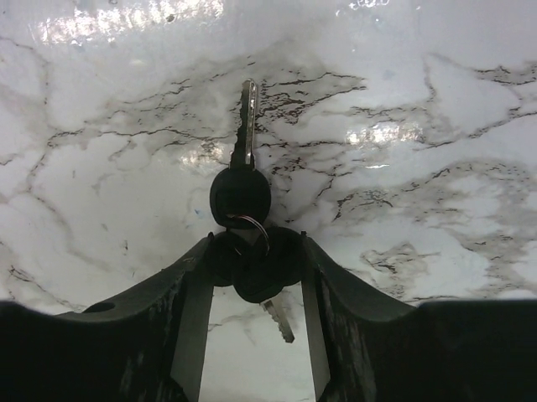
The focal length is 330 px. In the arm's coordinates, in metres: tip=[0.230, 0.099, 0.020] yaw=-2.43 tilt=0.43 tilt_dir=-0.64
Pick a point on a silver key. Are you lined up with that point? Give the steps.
Silver key: at (243, 155)
Going straight down, the gripper lands at: (257, 246)
Gap right in the picture ≈ -0.006 m
Gap up in the picture ≈ 0.041 m
Picture right, in the arm's axes = (cos(yaw), sin(yaw)) = (cos(-2.43), sin(-2.43)) = (-0.757, -0.653)
Picture up, in the arm's axes = (-sin(yaw), cos(yaw)) = (0.653, -0.757)
Move = gap right * picture right + gap up * picture up = -0.006 * (-0.757, -0.653) + 0.041 * (0.653, -0.757) = (0.031, -0.027) m
Target = tip + move = (0.230, 0.099) + (0.031, -0.027) = (0.261, 0.072) m
Distance to move = sqrt(0.031^2 + (-0.027)^2) = 0.041 m
Lined up (within 0.02 m)? 0.041 >= 0.02, so no
